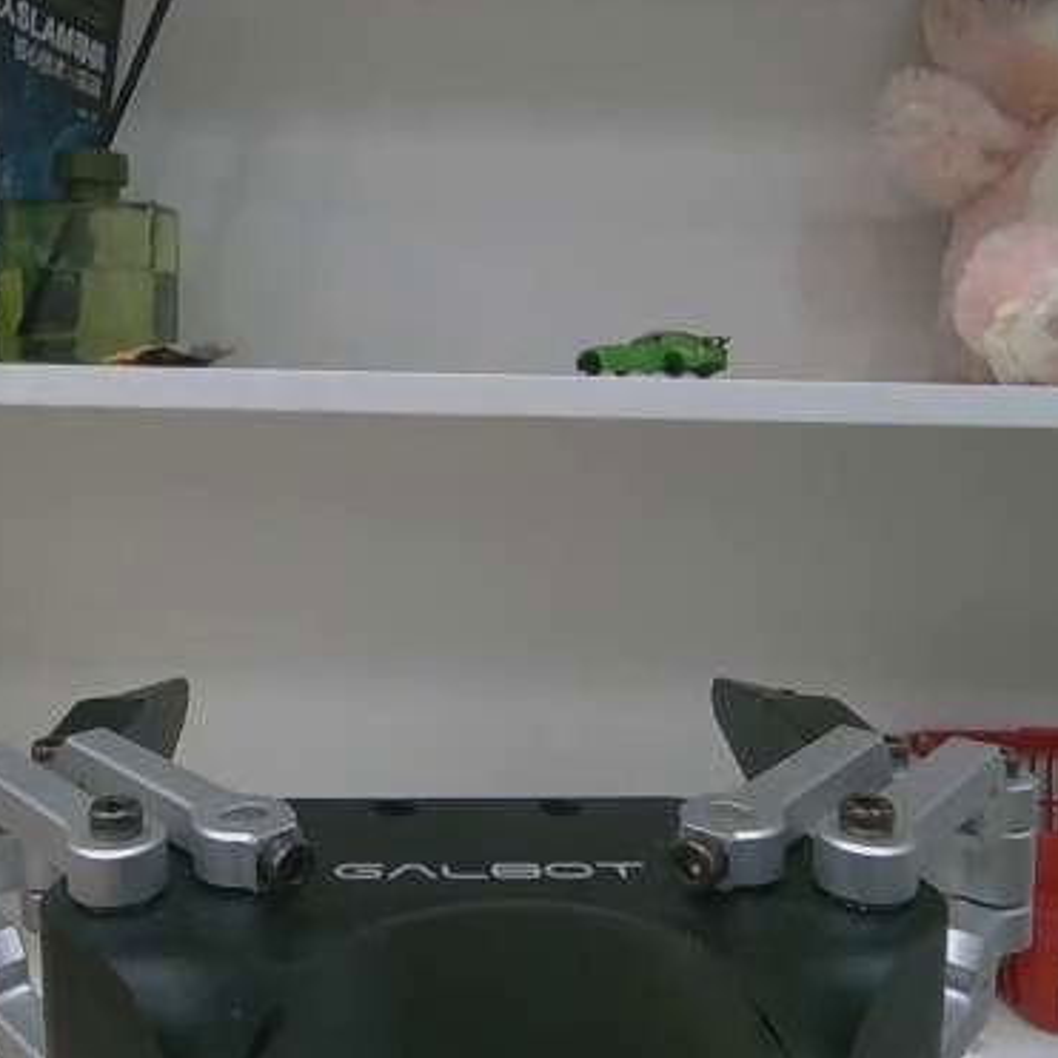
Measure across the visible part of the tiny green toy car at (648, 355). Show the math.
Actual span ≈ 7.9 cm
Edges: (580, 355), (728, 355)
Span in the image = 728 − 580 = 148 px
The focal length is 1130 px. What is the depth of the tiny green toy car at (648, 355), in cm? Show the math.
Distance = focal length × actual span ÷ span in the image = 1130 × 7.9 ÷ 148 = 60.3 cm
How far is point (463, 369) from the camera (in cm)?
74.1
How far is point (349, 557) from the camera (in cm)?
75.0
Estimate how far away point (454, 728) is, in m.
0.76
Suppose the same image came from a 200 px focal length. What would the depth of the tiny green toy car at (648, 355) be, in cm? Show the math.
Distance = focal length × actual span ÷ span in the image = 200 × 7.9 ÷ 148 = 10.7 cm
